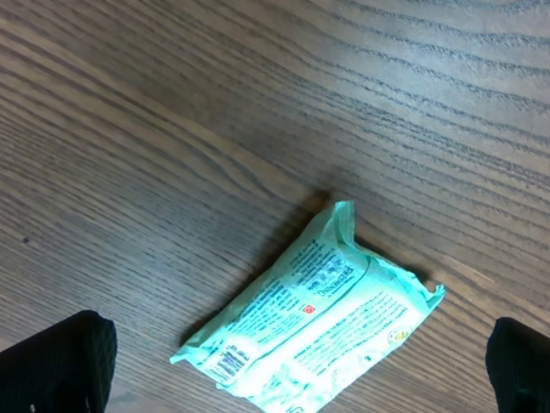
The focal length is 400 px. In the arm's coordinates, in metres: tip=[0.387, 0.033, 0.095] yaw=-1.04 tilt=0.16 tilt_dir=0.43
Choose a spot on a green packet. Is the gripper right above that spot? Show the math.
Green packet: at (333, 309)
Spot straight below the gripper: (292, 203)
Error right in the picture ~ 0.018 m
Error up in the picture ~ -0.042 m
Picture right, in the arm's axes = (cos(yaw), sin(yaw)) = (cos(-1.04), sin(-1.04)) = (0.506, -0.862)
Picture up, in the arm's axes = (-sin(yaw), cos(yaw)) = (0.862, 0.506)
Move = error right * picture right + error up * picture up = 0.018 * (0.506, -0.862) + (-0.042) * (0.862, 0.506) = (-0.027, -0.037) m
New position = tip + move = (0.387, 0.033) + (-0.027, -0.037) = (0.360, -0.004) m
Length of the move = sqrt((-0.027)**2 + (-0.037)**2) = 0.046 m
Lined up (within 0.02 m)? 0.046 >= 0.02, so no
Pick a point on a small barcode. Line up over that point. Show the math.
Small barcode: at (232, 360)
Spot straight below the gripper: (292, 203)
Error right in the picture ~ -0.030 m
Error up in the picture ~ -0.079 m
Picture right, in the arm's axes = (cos(yaw), sin(yaw)) = (cos(-1.04), sin(-1.04)) = (0.506, -0.862)
Picture up, in the arm's axes = (-sin(yaw), cos(yaw)) = (0.862, 0.506)
Move = error right * picture right + error up * picture up = -0.030 * (0.506, -0.862) + (-0.079) * (0.862, 0.506) = (-0.083, -0.014) m
New position = tip + move = (0.387, 0.033) + (-0.083, -0.014) = (0.304, 0.019) m
Length of the move = sqrt((-0.083)**2 + (-0.014)**2) = 0.084 m
Lined up to begin with (within 0.02 m)? 0.084 >= 0.02, so no
